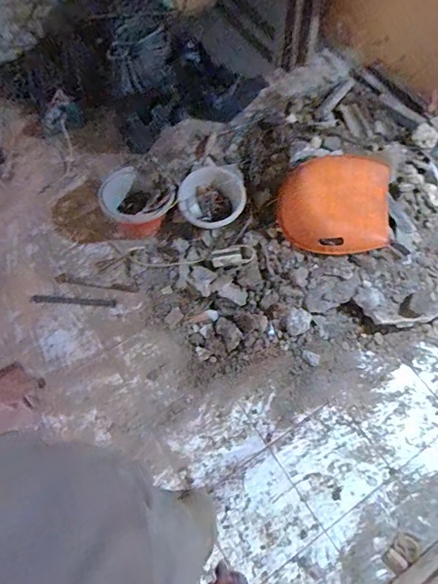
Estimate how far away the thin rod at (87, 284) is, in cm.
162.6
